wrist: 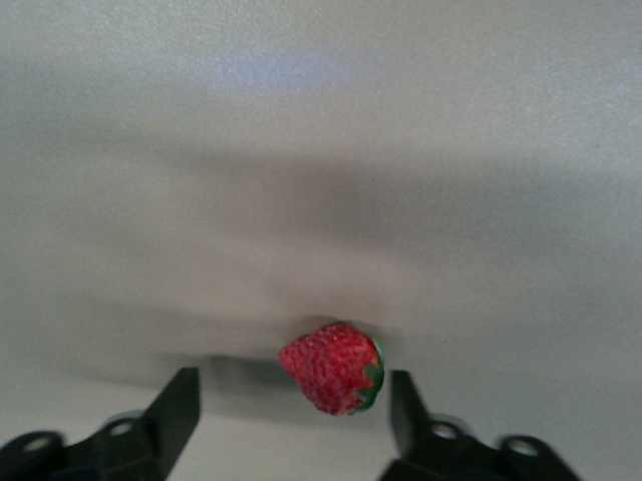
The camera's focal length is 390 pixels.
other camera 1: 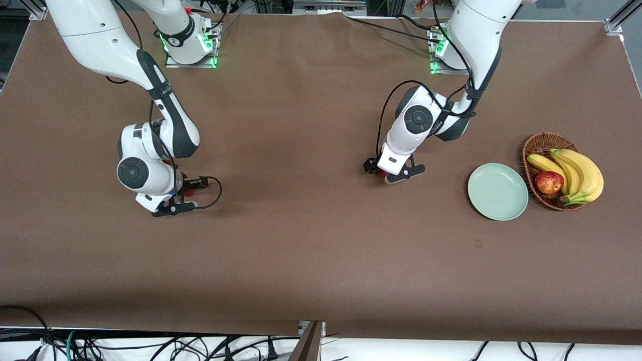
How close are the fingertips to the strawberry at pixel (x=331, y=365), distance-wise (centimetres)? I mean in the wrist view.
About 3.7 cm.

